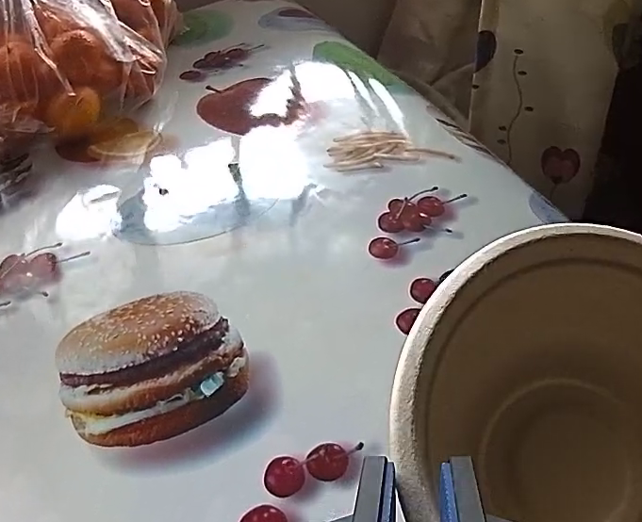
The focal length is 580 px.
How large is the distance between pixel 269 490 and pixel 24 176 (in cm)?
27.7

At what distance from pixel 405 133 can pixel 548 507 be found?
32.3cm

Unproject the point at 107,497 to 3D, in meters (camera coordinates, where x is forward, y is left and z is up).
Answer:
(0.221, 0.095, -0.097)

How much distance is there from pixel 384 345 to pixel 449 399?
14.4 centimetres

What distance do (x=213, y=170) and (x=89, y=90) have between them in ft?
0.385

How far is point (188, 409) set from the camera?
0.258m

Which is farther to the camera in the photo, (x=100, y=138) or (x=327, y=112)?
(x=327, y=112)

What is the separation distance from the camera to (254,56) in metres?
0.511

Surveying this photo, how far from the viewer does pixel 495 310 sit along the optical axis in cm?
16.2

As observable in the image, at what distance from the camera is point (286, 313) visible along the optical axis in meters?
0.307

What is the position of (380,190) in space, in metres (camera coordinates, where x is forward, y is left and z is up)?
(0.389, -0.039, 0.048)

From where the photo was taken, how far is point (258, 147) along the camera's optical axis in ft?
1.355

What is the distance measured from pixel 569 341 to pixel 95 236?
27.2 cm

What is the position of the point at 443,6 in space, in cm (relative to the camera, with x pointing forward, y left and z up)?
(70.1, -14.9, 34.0)

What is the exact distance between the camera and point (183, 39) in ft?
1.771

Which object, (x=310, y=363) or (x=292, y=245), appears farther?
(x=292, y=245)

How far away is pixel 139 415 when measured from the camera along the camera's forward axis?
0.252m

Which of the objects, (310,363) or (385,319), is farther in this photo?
(385,319)

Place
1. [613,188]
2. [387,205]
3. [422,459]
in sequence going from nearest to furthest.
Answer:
1. [422,459]
2. [387,205]
3. [613,188]

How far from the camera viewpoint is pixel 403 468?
0.123 metres

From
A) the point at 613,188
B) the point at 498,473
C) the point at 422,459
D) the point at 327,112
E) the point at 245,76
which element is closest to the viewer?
the point at 422,459

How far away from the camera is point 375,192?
1.269 feet

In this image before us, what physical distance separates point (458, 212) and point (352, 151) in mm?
93
